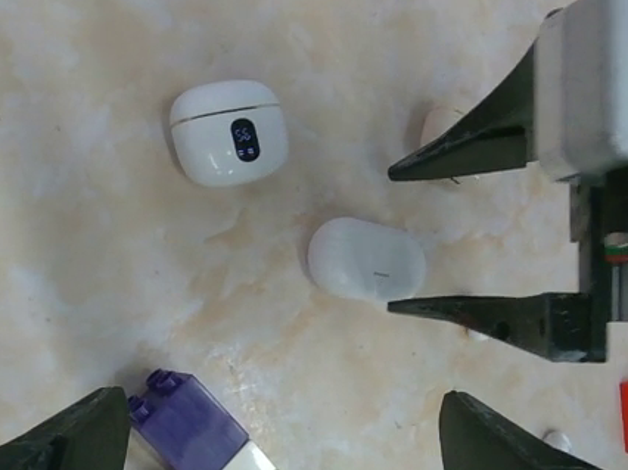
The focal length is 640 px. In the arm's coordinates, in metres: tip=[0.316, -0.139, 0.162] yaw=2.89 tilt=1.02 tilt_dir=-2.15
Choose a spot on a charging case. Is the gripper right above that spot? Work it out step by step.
Charging case: pixel (227, 120)
Where the gripper would land: (124, 389)
Gap right in the picture ≈ 0.035 m
Gap up in the picture ≈ 0.117 m
Picture right, in the arm's axes = (cos(yaw), sin(yaw)) = (cos(2.89), sin(2.89)) = (-0.969, 0.249)
Picture up, in the arm's axes = (-sin(yaw), cos(yaw)) = (-0.249, -0.969)
Move = gap right × picture right + gap up × picture up = 0.035 × (-0.969, 0.249) + 0.117 × (-0.249, -0.969) = (-0.063, -0.105) m
New position = tip + move = (0.316, -0.139) + (-0.063, -0.105) = (0.253, -0.244) m
Distance to move = √((-0.063)² + (-0.105)²) = 0.122 m
Lined up (within 0.02 m)? 0.122 ≥ 0.02, so no
